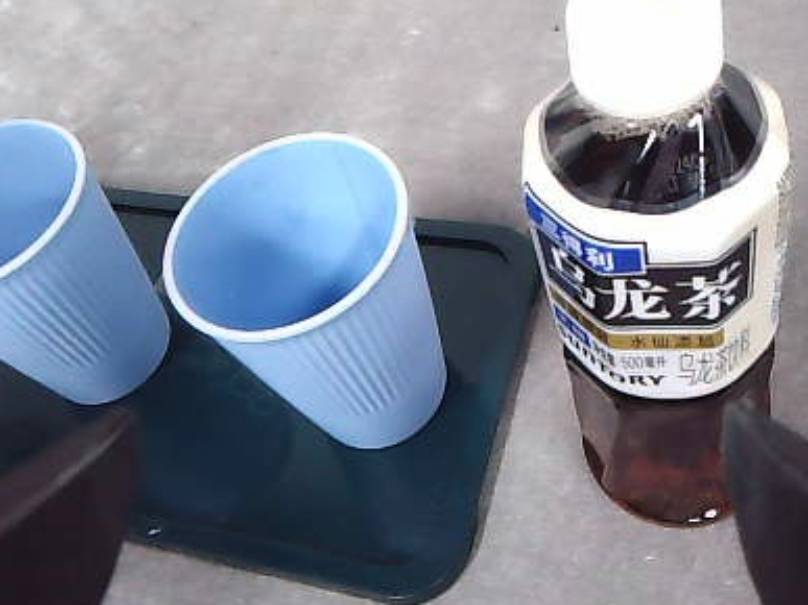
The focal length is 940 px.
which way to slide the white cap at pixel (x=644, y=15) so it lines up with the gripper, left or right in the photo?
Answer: Left.
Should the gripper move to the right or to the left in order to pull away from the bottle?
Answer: Left.
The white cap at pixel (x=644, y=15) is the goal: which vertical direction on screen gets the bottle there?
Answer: Up.
